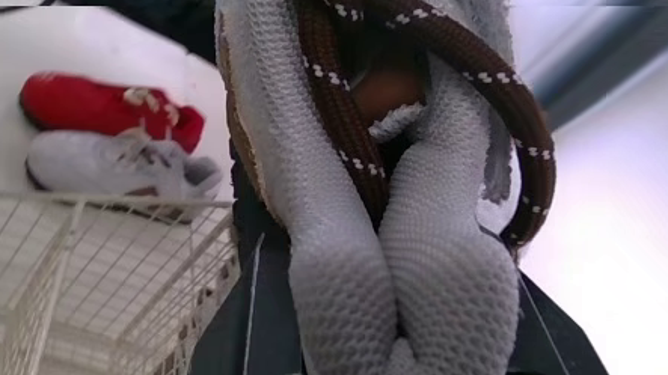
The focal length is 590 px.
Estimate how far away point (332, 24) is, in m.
0.074
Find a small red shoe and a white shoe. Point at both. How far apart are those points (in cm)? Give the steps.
Small red shoe: at (64, 101), depth ~ 50.8 cm
White shoe: at (77, 161), depth ~ 47.7 cm
Difference across the image ~ 6.0 cm
Depth difference = 50.8 - 47.7 = 3.1 cm
Total distance = sqrt(difference across the image**2 + depth difference**2) = sqrt(6.0**2 + 3.1**2) = 6.8 cm
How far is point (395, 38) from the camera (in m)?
0.075
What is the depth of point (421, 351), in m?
0.060
